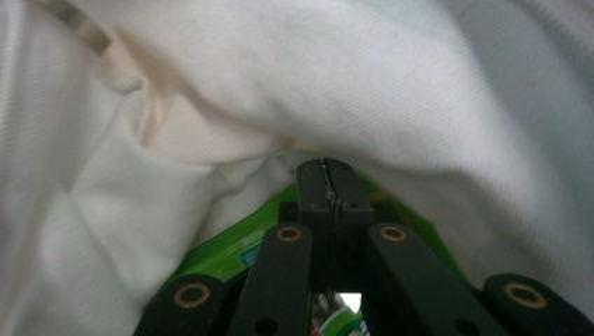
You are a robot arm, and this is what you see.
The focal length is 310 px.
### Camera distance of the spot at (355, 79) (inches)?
3.0

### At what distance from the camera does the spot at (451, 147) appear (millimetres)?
73

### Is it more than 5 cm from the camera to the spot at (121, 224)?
Yes

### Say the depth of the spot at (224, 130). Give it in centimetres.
10.6

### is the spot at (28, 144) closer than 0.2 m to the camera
Yes

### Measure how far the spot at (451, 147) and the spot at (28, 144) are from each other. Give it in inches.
4.7

